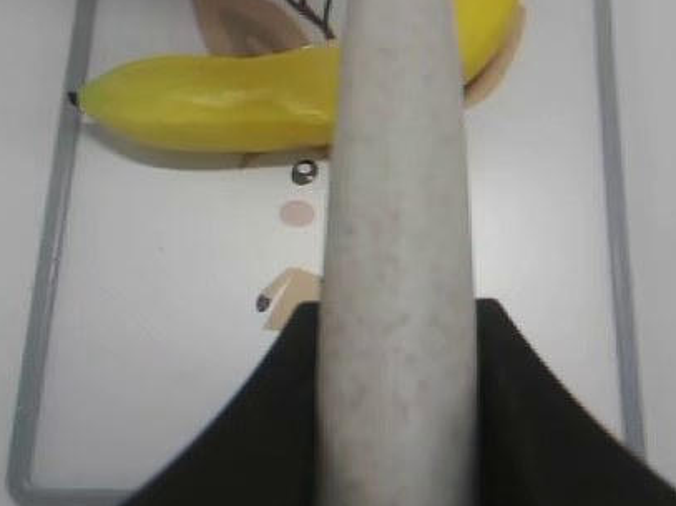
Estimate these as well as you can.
Query: Based on this photo, what's the distance between the spot at <519, 480> and the spot at <482, 264>, in centimetres?
Result: The actual distance between the spot at <519, 480> and the spot at <482, 264> is close to 23.3 cm.
Query: Based on this photo, what's the distance between the spot at <9, 457> and the spot at <20, 30>, in centimetres?
Result: The actual distance between the spot at <9, 457> and the spot at <20, 30> is close to 16.6 cm.
Query: Based on this photo, what's the distance between the spot at <29, 463> and the spot at <651, 224>, in centimetres?
Result: The actual distance between the spot at <29, 463> and the spot at <651, 224> is close to 24.2 cm.
Query: Looking at this photo, would you say the spot at <519, 480> is nearer to the camera than the spot at <9, 457>? True or false?
Result: true
